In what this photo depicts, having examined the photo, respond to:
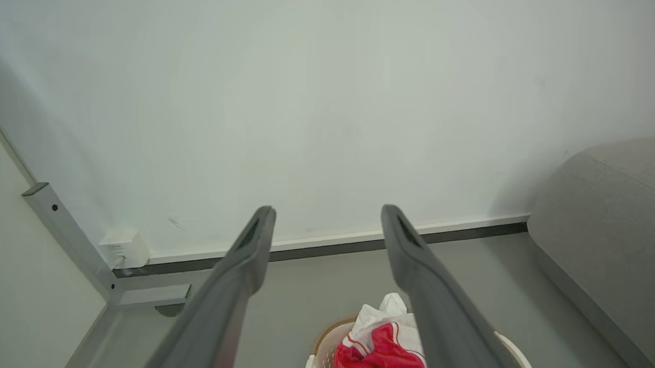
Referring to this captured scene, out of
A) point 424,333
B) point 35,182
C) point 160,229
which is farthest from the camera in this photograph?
point 160,229

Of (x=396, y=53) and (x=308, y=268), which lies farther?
(x=308, y=268)

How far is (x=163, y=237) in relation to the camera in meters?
0.694

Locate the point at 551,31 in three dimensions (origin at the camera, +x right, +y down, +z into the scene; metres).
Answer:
(0.453, -0.310, 0.519)

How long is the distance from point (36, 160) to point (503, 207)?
3.918ft

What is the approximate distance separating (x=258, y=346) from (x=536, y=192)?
2.691 feet

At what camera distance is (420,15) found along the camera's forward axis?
492mm

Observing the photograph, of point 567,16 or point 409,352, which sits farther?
point 567,16

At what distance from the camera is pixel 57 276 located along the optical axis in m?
0.465

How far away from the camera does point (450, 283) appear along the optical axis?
0.224 ft

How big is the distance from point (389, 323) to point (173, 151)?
1.850 ft

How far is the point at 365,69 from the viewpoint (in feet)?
1.741

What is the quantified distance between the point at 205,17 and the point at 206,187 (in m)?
0.359

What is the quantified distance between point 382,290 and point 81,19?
841 millimetres

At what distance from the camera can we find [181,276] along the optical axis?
0.728 metres

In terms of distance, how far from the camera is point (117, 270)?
687 mm

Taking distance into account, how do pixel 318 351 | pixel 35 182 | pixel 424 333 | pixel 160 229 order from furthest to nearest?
pixel 160 229 → pixel 35 182 → pixel 318 351 → pixel 424 333

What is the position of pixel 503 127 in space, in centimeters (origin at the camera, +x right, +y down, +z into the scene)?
(41.4, -13.4, 61.5)

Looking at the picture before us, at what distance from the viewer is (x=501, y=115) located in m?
0.601

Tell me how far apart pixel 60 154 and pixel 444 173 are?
0.912 metres

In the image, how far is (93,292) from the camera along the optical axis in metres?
0.536

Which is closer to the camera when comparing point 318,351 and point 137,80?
point 318,351

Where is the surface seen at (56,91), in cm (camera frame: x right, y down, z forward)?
(-55.0, -19.0, 49.7)
